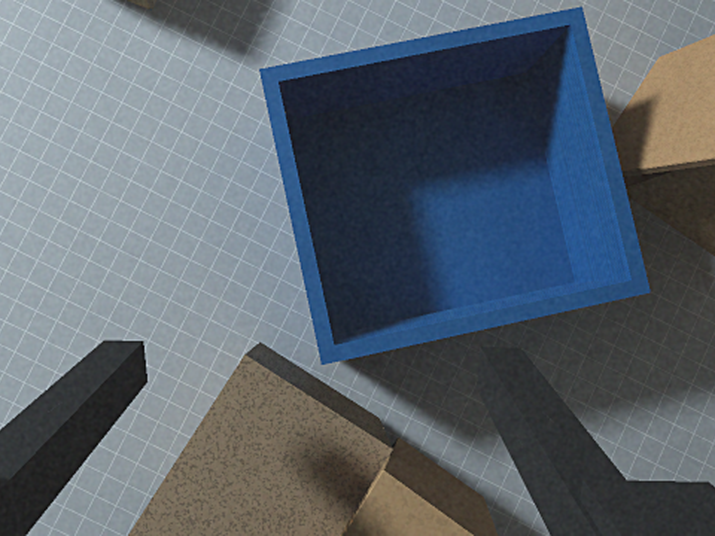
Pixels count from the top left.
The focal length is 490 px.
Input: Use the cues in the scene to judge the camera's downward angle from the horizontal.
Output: 85 degrees
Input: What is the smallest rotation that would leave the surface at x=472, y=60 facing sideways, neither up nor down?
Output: 0 degrees
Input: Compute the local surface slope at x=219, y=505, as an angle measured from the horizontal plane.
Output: 0 degrees
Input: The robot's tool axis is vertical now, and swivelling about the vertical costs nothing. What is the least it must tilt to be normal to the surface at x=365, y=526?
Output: 15 degrees
